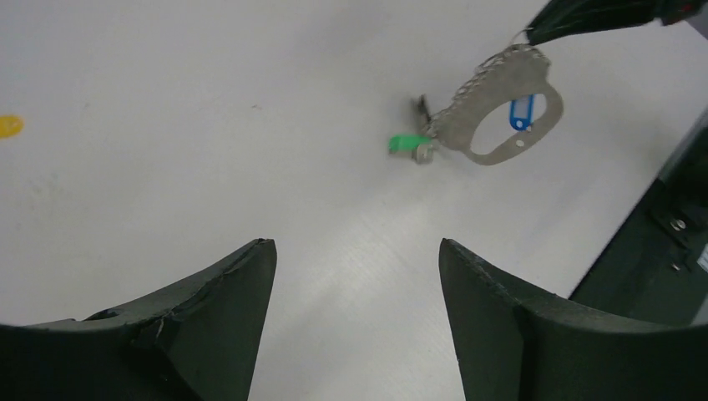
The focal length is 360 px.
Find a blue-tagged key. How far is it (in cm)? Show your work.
Pixel: (522, 104)
Edge pixels: (519, 130), (522, 97)
Span in the image = √((522 − 519)² + (130 − 97)²) = 33 px
Physical span ≈ 3.0 cm
Distance = focal length × physical span / span in the image = 360 × 3.0 / 33 = 32.7 cm
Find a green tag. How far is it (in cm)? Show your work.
Pixel: (404, 142)
Edge pixels: (389, 144), (430, 139)
Span in the image = √((430 − 389)² + (144 − 139)²) = 41 px
Physical span ≈ 4.8 cm
Distance = focal length × physical span / span in the image = 360 × 4.8 / 41 = 42.1 cm
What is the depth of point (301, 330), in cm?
36.5
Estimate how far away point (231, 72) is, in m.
0.426
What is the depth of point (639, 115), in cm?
50.1
